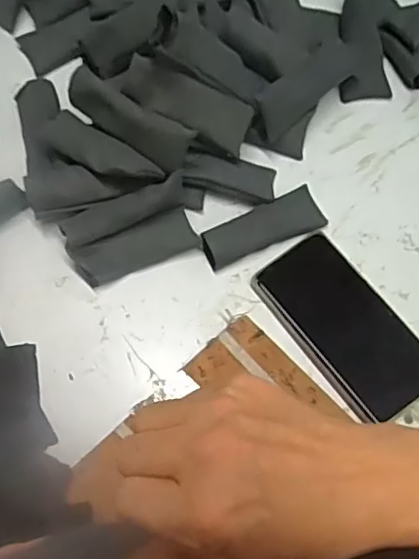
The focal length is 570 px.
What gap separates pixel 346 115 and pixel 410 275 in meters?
0.165

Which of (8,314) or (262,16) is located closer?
(8,314)

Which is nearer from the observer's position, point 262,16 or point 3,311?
point 3,311

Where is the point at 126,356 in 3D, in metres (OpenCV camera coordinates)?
(-0.067, 0.065, 0.459)

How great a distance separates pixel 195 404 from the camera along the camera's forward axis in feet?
0.715

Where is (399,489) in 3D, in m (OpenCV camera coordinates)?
(0.074, 0.081, 0.207)

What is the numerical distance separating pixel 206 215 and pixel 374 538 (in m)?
0.354

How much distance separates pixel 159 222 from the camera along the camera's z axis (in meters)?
0.491

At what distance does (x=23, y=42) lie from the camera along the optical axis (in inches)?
23.11

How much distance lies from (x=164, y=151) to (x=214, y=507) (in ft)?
1.129

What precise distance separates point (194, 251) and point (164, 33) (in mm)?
159

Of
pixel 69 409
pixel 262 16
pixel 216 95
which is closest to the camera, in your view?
pixel 69 409

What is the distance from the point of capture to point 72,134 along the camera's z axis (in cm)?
49.8

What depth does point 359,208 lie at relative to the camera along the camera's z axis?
0.513 m

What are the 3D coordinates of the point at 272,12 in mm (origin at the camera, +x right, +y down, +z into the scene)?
(56, -226, 551)

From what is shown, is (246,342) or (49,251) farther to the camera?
(49,251)

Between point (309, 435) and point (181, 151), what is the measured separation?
0.310m

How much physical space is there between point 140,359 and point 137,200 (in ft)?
0.414

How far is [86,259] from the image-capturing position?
0.469m

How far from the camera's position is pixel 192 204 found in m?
0.505

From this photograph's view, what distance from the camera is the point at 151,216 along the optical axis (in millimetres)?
490

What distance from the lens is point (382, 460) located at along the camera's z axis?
21.2 centimetres

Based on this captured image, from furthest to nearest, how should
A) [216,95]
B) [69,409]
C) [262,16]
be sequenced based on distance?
[262,16], [216,95], [69,409]
